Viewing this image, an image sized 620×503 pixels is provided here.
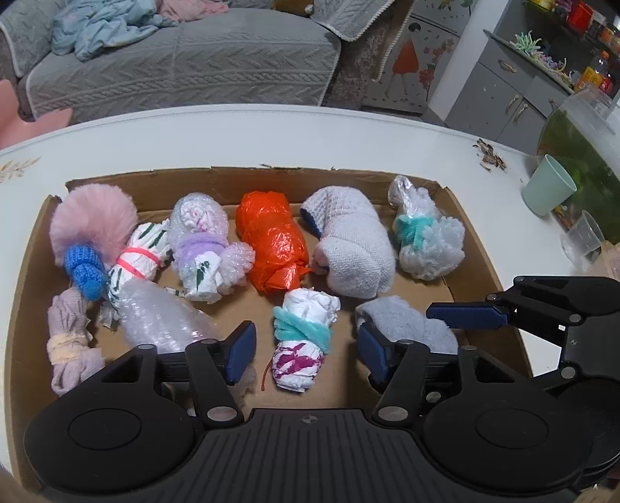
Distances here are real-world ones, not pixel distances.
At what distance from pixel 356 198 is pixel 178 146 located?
7.42 inches

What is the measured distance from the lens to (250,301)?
18.0 cm

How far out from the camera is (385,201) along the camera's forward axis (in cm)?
23.1

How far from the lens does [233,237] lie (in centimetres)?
19.5

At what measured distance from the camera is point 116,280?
0.141 m

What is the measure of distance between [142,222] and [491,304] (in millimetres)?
241

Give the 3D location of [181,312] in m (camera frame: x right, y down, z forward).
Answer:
(-0.064, 0.026, 0.138)

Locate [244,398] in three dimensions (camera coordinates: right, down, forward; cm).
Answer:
(-3.5, 7.8, 14.9)

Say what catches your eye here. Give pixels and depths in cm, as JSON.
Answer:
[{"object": "white counter", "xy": [271, 136], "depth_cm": 28.6}]

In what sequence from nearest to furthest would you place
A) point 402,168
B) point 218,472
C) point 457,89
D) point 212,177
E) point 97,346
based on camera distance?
point 218,472
point 97,346
point 212,177
point 402,168
point 457,89

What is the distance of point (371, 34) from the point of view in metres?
0.743

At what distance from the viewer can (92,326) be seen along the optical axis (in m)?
0.144

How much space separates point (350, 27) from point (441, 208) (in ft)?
2.786

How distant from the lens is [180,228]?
154mm

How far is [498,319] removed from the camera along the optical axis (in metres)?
0.143

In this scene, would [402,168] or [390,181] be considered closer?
[390,181]

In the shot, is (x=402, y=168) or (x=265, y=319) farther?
(x=402, y=168)

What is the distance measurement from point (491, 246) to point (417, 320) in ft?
0.594
